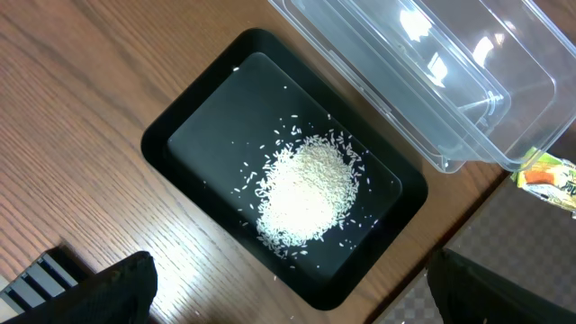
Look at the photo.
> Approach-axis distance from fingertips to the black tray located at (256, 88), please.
28.0 cm
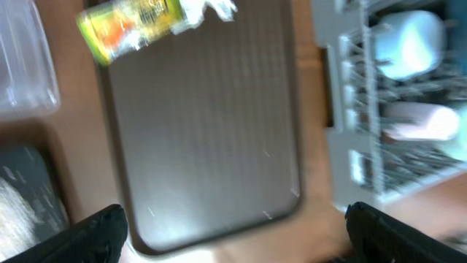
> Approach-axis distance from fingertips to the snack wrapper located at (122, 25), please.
25.8 cm
